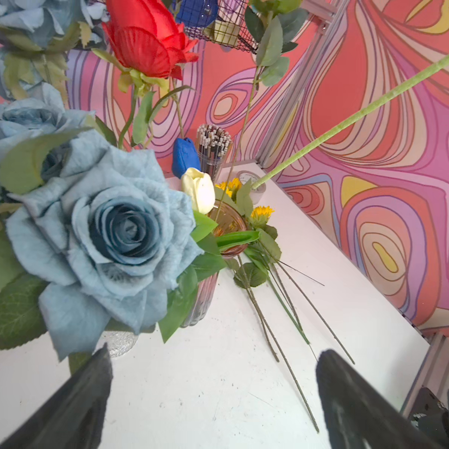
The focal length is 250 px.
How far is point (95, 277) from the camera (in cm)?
10.9
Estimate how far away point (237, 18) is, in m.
0.373
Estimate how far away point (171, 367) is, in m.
0.408
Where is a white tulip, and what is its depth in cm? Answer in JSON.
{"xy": [197, 186], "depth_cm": 22.3}
